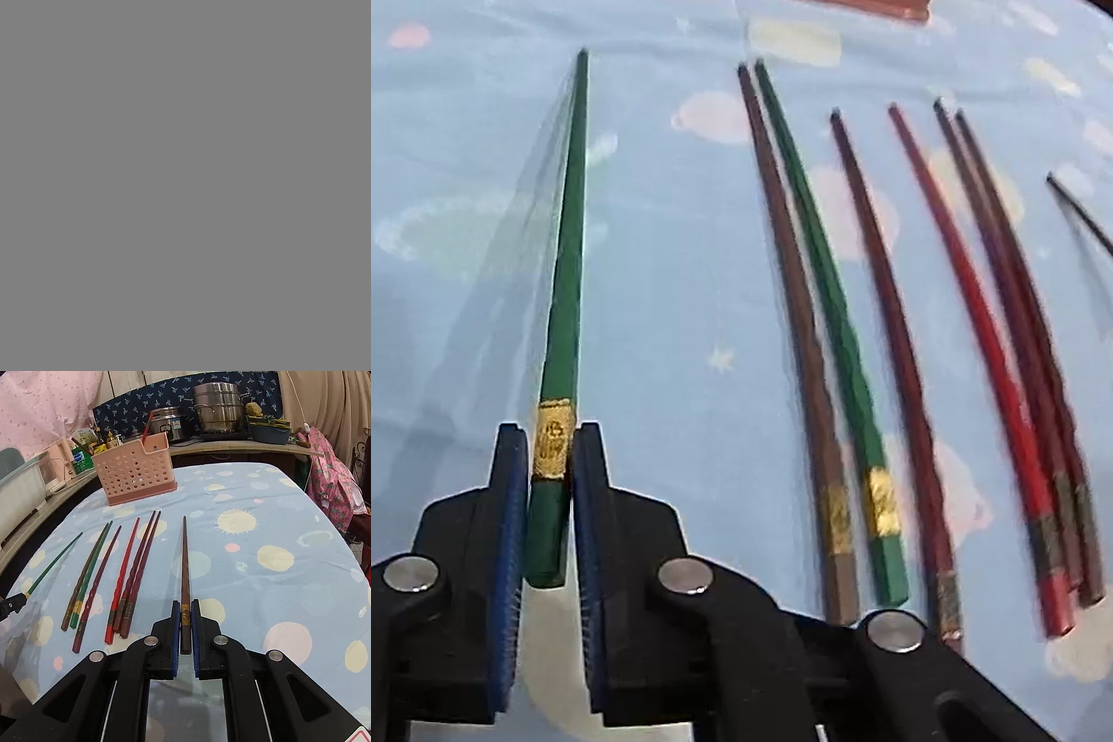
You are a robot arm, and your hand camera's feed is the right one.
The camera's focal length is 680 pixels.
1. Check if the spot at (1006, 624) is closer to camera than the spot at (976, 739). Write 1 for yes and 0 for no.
0
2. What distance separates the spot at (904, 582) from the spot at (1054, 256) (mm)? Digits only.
177
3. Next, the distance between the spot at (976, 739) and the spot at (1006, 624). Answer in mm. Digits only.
144
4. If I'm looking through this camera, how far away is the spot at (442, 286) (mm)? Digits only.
189
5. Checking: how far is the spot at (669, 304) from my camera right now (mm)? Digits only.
211
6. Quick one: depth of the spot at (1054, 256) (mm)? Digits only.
287
